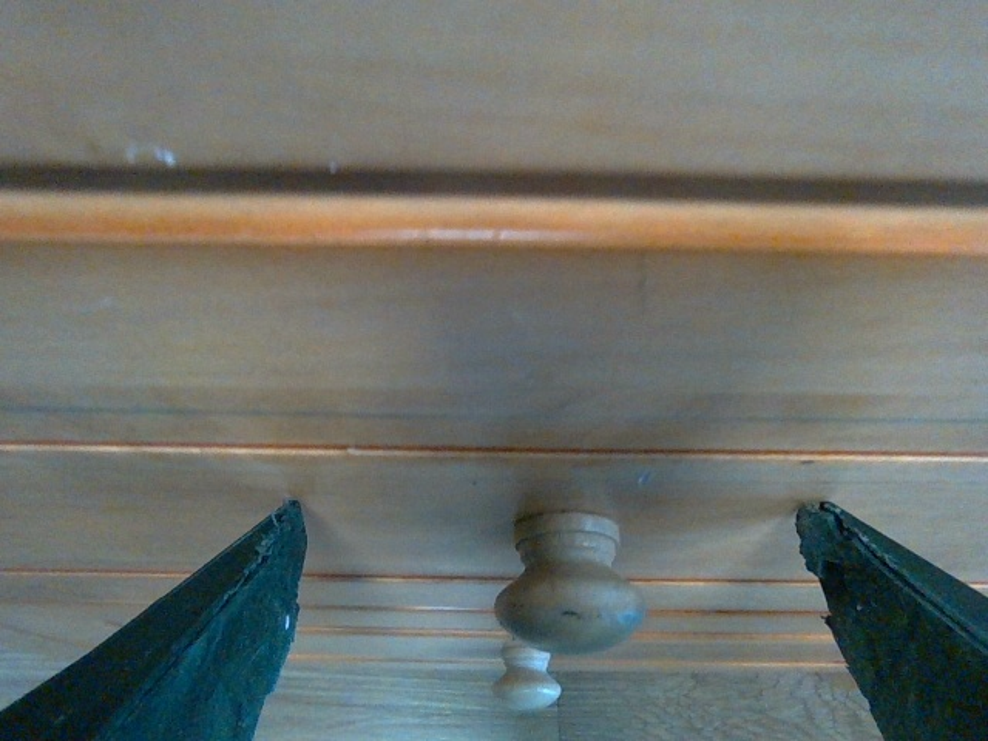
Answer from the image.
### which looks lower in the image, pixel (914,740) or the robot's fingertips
pixel (914,740)

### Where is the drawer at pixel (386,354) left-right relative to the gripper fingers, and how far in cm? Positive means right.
-1.9

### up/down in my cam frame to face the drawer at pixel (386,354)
up

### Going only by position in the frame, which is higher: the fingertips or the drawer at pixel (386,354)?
the drawer at pixel (386,354)

